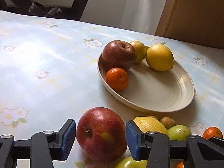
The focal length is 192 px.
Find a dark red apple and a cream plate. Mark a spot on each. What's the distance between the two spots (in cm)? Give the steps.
Dark red apple: pixel (118, 55), depth ≈ 33.0 cm
Cream plate: pixel (164, 95), depth ≈ 34.7 cm
Difference in the image plane ≈ 11.5 cm
Depth difference = 34.7 - 33.0 = 1.7 cm
Distance = √(difference in the image plane² + depth difference²) = √(11.5² + 1.7²) = 11.6 cm
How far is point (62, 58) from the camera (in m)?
0.38
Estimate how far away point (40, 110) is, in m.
0.28
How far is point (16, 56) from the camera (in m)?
0.36
